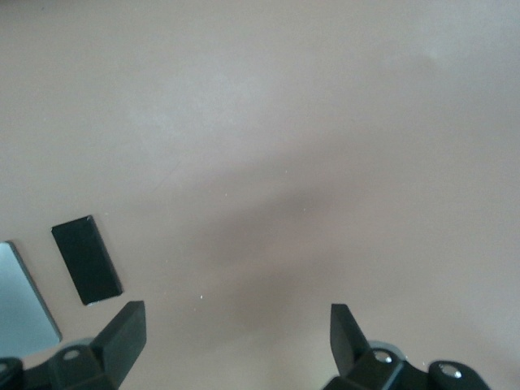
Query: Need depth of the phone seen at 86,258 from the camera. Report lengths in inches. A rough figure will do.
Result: 22 in
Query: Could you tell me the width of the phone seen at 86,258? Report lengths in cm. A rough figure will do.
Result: 8 cm
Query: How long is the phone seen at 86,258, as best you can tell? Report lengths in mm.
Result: 157 mm
